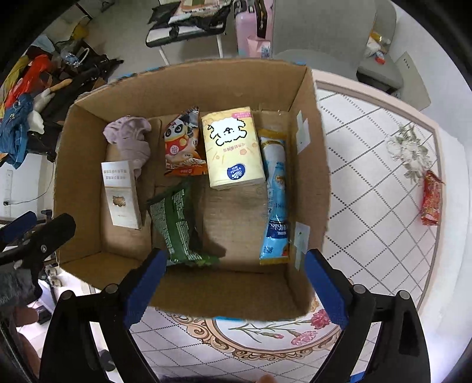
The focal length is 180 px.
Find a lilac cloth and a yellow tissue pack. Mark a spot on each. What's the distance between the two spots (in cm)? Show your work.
Lilac cloth: pixel (130, 138), depth ~ 22.6 cm
Yellow tissue pack: pixel (233, 147), depth ~ 20.5 cm
Gap across the image ~ 15.6 cm
Depth gap = 22.6 - 20.5 = 2.1 cm
Total distance = sqrt(gap across the image**2 + depth gap**2) = sqrt(15.6**2 + 2.1**2) = 15.7 cm
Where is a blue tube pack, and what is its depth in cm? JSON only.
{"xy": [277, 194], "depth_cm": 21.9}
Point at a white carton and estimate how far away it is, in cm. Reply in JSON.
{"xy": [121, 194], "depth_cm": 23.2}
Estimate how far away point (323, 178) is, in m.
0.148
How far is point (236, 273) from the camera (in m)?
0.246
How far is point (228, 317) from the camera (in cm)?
14.1
